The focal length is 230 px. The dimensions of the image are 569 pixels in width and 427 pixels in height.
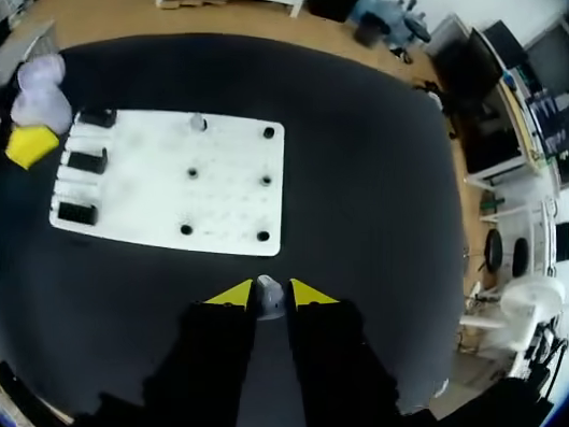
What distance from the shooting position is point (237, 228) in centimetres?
23.8

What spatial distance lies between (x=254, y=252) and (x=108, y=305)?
0.191 m

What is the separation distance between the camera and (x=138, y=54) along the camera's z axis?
0.238 metres

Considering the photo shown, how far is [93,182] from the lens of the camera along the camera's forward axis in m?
0.197

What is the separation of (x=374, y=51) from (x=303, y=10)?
73.9 cm

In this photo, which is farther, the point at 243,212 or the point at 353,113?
the point at 353,113

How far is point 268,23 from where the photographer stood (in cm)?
127.0

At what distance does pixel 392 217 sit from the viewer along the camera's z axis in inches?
11.90

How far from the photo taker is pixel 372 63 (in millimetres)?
1464

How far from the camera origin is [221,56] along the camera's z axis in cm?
27.3

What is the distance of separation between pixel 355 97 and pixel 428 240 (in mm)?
263

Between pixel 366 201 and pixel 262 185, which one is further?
pixel 366 201

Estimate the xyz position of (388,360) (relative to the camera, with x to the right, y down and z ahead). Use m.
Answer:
(0.160, 0.228, 0.268)

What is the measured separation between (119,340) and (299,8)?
6.989 feet

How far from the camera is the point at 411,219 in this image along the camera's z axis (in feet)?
1.026

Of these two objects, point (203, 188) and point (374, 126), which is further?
point (374, 126)

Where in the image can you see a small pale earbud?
(267, 299)

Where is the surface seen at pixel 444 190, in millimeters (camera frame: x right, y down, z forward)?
(302, -38, 350)
